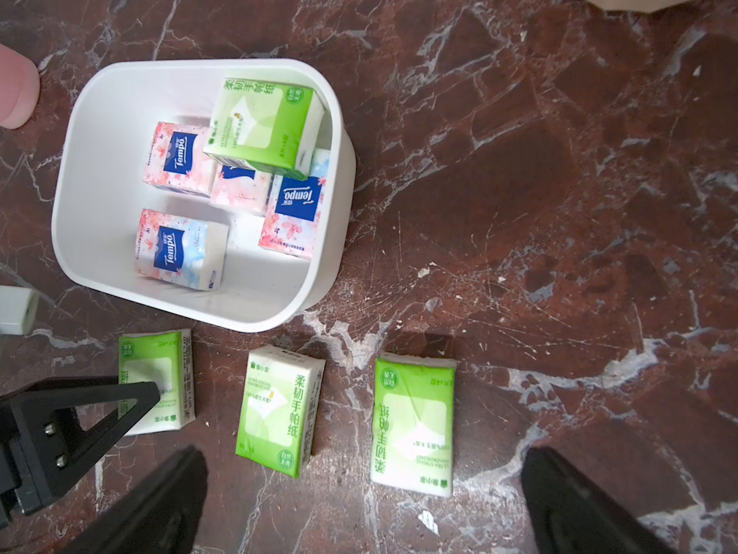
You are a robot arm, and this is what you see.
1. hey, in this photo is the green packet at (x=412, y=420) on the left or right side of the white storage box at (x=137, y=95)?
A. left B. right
B
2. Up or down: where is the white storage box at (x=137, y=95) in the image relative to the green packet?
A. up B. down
A
